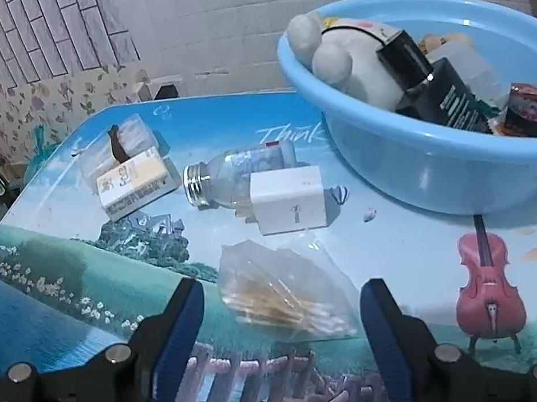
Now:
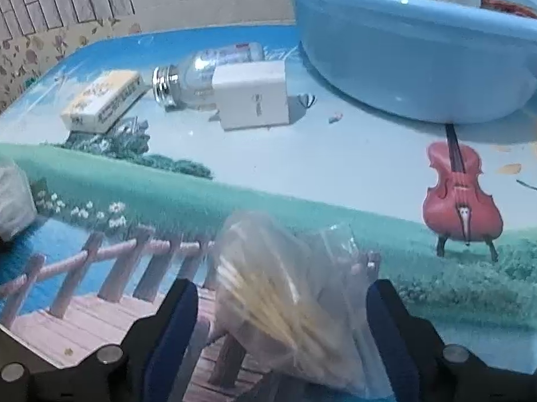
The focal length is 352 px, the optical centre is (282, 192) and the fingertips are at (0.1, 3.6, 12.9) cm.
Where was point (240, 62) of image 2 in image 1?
[274, 167]
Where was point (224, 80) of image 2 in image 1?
[262, 193]
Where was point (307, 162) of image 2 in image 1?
[348, 270]
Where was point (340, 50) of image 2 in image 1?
[372, 152]
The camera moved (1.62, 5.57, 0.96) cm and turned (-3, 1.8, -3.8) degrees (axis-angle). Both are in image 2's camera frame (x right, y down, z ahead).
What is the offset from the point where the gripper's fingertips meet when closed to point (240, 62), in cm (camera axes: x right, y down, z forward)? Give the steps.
Same point in image 1: (274, 167)
Lens distortion: too large to triangulate
Depth ≈ 22.5 cm
Right of the camera ≈ -2.8 cm
Down from the camera ≈ -8.8 cm
From the fingertips = (right, down, depth) − fingertips = (-2.8, -8.8, 22.5) − (0.1, 3.6, 12.9) = (-2.9, -12.4, 9.6) cm
Between the fingers? no
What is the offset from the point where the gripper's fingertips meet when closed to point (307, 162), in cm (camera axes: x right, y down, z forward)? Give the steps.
Same point in image 1: (348, 270)
Lens distortion: small
Corrected for the turn = (348, 270) rotated by (3, -1.8, 3.8) degrees = (331, 254)
Shift in y = 254 − 162 = 92 px
Pixels from centre = 254 − 192 = 62 px
Depth = (focal length × move down − pixels from centre × move ahead) ÷ shift = (352 × 5.57 − 62 × 0.96) ÷ 92 = (1960.64 − 59.52) ÷ 92 = 1901.12 ÷ 92 = 20.7 cm
Right of the camera = (x − centre x) × depth ÷ focal length = (307 − 282) × 20.7 ÷ 352 = 1.5 cm
Down from the camera = (y − centre y) × depth ÷ focal length = (162 − 192) × 20.7 ÷ 352 = -1.8 cm
From the fingertips = (right, down, depth) − fingertips = (1.5, -1.8, 20.7) − (0.1, 3.6, 12.9) = (1.4, -5.4, 7.8) cm
Between the fingers? no
